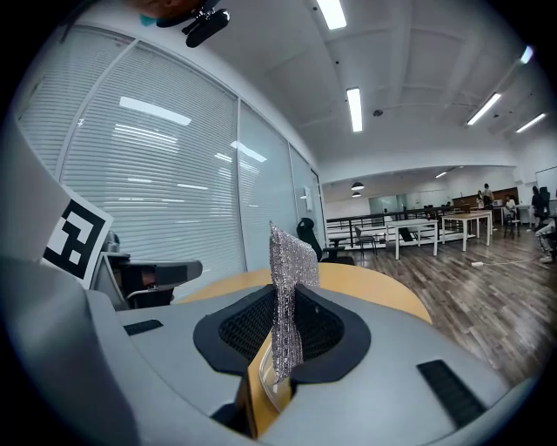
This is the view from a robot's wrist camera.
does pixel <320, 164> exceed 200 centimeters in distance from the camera Yes
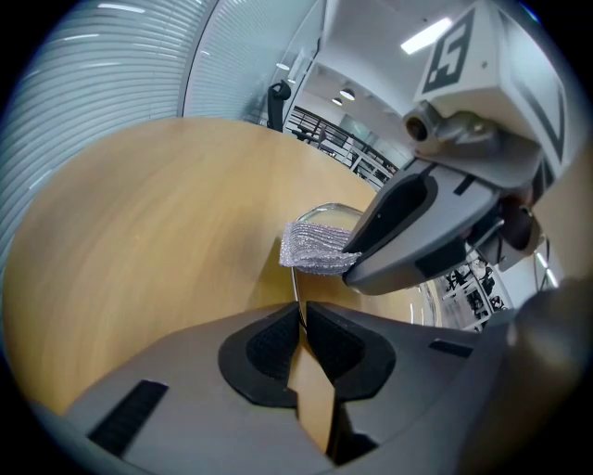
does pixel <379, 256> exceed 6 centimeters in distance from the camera Yes
